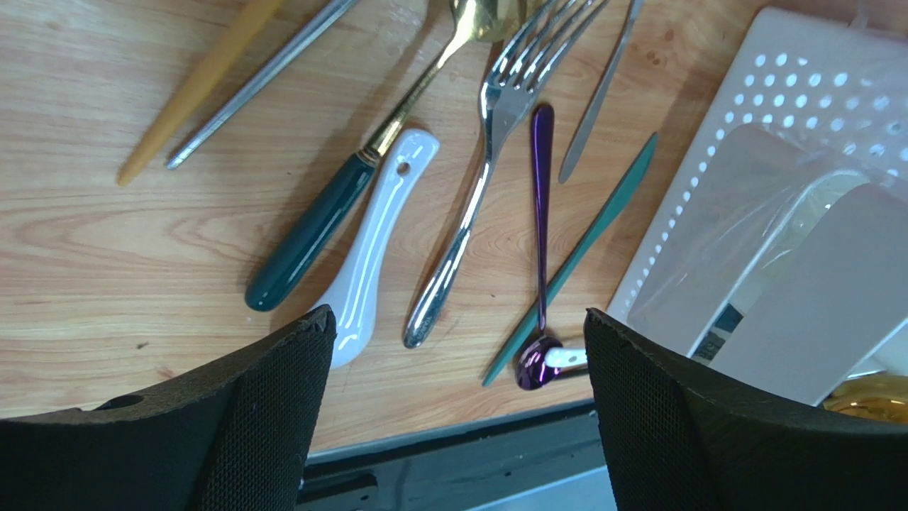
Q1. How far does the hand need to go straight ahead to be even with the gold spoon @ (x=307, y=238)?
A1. 41 mm.

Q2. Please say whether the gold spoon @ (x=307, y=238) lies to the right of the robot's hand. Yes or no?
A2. No.

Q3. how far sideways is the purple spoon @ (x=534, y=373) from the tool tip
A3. Right by 52 mm.

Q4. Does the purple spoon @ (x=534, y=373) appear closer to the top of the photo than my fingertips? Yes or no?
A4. No.

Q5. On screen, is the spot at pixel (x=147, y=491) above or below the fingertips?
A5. Below.

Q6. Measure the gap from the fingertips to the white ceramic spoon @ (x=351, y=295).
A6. 74 mm.

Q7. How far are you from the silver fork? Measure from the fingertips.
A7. 102 mm.

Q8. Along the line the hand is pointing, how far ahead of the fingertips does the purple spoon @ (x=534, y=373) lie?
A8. 64 mm.

